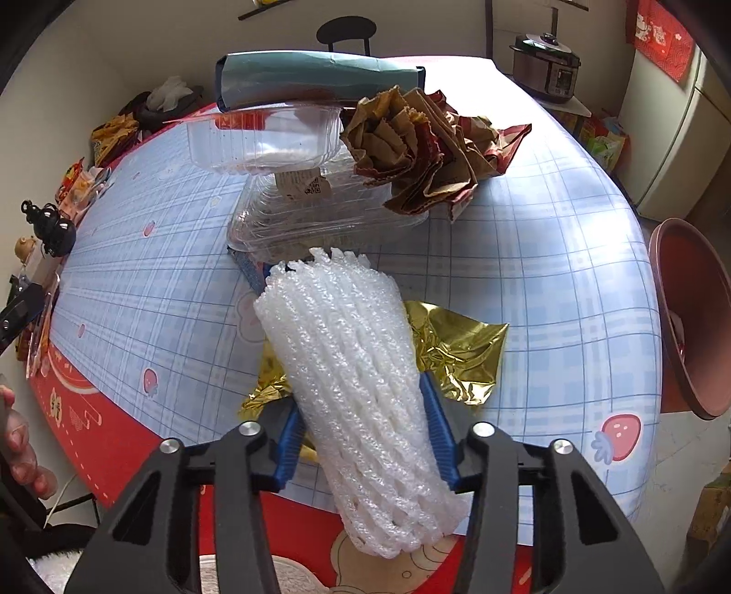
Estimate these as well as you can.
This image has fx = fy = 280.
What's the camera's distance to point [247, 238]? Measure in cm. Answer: It's 16.5 centimetres away.
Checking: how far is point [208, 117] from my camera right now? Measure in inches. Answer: It's roughly 5.4 inches from the lens.
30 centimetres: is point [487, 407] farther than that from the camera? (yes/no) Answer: No
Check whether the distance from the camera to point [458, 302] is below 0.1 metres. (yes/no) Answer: No
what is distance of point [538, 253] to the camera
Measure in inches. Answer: Looks like 6.6 inches.
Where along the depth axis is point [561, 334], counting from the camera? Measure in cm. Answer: Maybe 14.2 centimetres.
